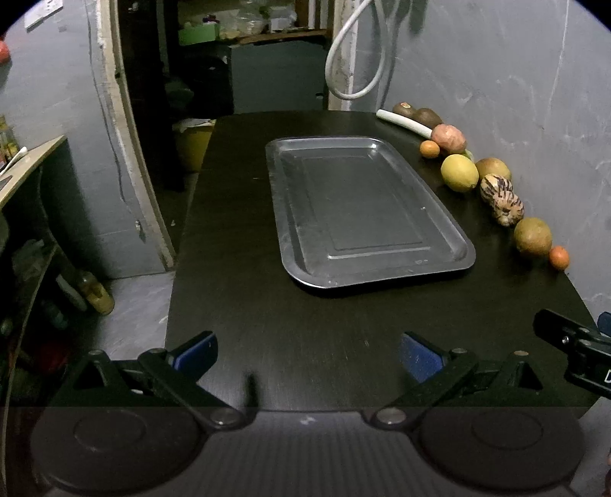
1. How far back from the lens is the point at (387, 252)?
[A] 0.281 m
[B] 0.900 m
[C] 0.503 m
A
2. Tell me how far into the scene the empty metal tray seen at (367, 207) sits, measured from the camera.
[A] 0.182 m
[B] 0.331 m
B
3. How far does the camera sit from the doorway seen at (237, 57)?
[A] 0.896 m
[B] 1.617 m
A
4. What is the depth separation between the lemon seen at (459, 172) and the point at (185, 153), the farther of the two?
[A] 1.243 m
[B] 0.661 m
A
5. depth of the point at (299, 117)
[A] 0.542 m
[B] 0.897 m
A
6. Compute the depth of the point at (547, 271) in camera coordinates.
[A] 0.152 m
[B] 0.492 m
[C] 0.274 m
C
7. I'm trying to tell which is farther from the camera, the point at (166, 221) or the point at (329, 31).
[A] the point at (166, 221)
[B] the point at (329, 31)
A
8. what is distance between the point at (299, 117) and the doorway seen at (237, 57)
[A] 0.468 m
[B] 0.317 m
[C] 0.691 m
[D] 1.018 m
C
